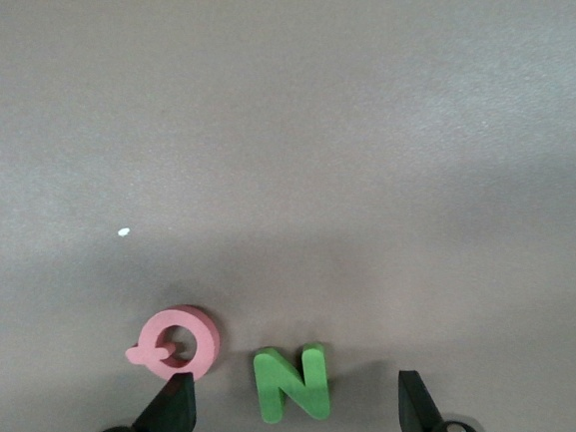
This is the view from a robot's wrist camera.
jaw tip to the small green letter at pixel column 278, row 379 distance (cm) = 0.8
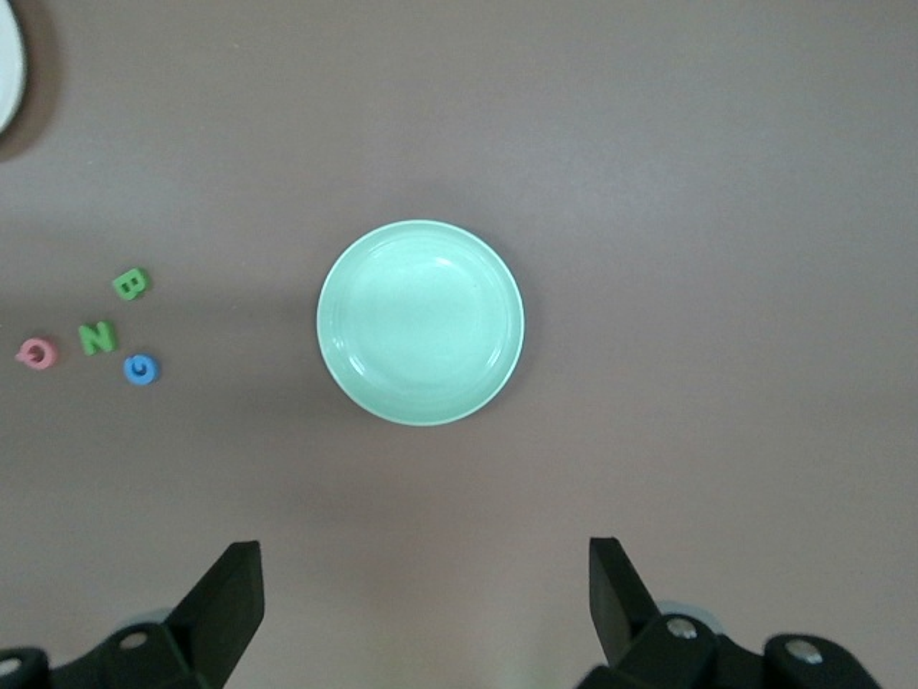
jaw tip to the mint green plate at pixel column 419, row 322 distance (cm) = 39.8
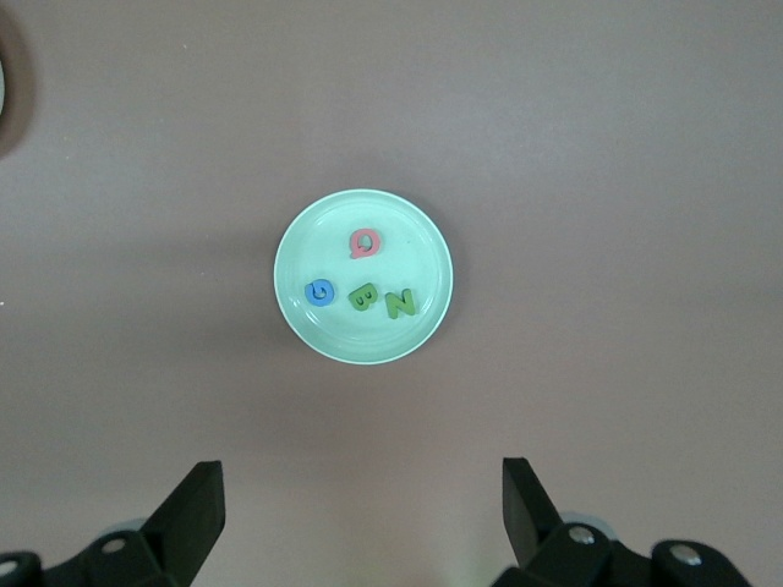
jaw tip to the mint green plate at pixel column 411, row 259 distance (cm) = 38.9
